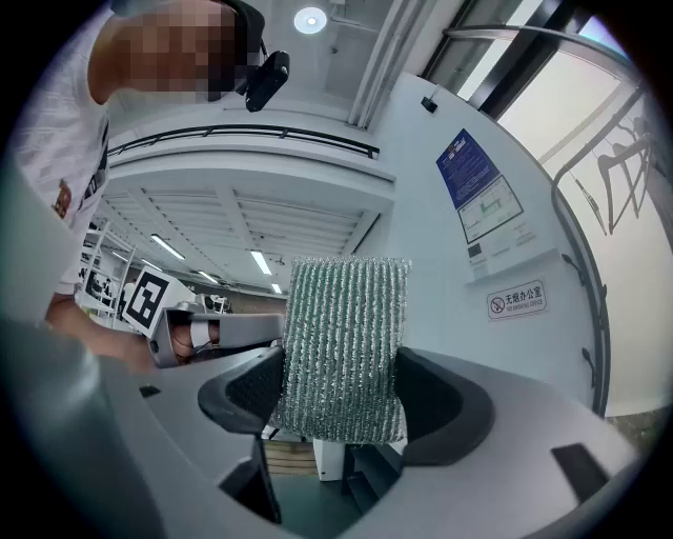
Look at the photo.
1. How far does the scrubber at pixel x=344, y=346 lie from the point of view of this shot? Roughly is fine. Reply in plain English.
From the lens, the scrubber at pixel x=344, y=346 is about 0.08 metres away.
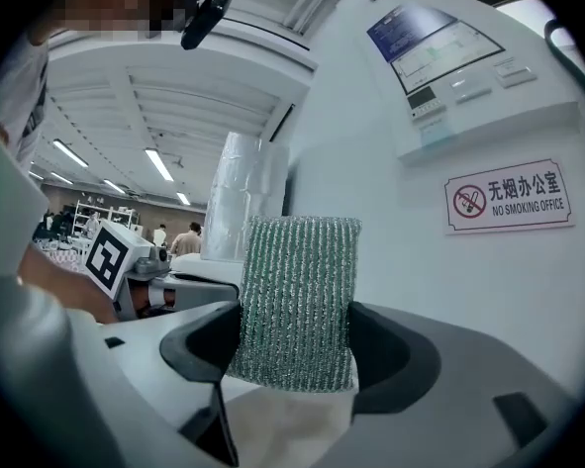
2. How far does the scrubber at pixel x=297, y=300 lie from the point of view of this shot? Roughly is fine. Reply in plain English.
From the lens, the scrubber at pixel x=297, y=300 is about 0.08 metres away.
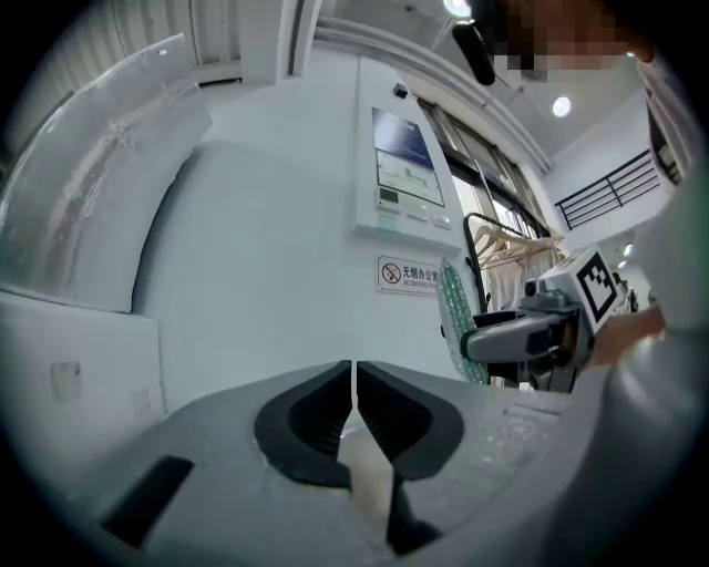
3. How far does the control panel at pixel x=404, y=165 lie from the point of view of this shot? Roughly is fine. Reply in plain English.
From the lens, the control panel at pixel x=404, y=165 is about 0.60 metres away.
